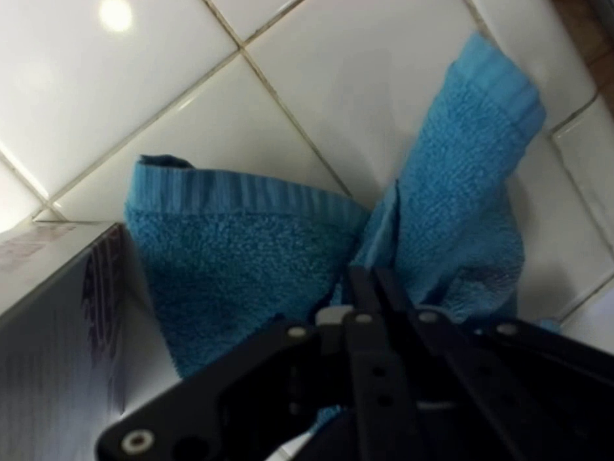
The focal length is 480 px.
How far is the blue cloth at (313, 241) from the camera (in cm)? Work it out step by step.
True size ≈ 14.1 cm
Endpoints: (153, 302), (514, 167)
Size in the image = sqrt((514 - 153)^2 + (302 - 167)^2) = 385 px
Depth = focal length * true size / size in the image = 480 * 14.1 / 385 = 17.6 cm
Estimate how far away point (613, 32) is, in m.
0.381
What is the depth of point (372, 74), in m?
0.230
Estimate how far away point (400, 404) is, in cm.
8.8
